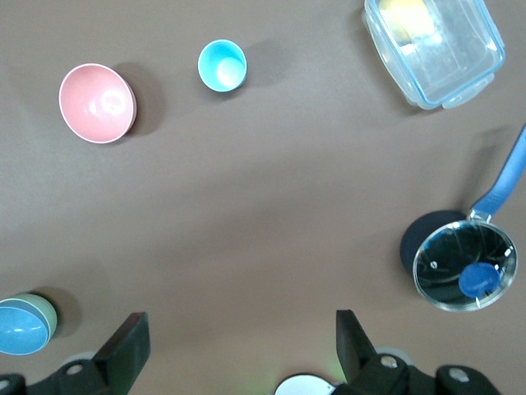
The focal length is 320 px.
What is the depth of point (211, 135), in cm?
59.8
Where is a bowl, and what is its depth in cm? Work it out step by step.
Position in the image: (97, 103)
Opposite edges: (71, 128), (122, 77)
Span in the image = sqrt((122 - 71)^2 + (128 - 77)^2) = 72 px
Actual span ≈ 13.1 cm
Distance from the camera = focal length * actual span / span in the image = 320 * 13.1 / 72 = 58.2 cm
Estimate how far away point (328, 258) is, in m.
0.642
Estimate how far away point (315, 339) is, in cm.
69.3
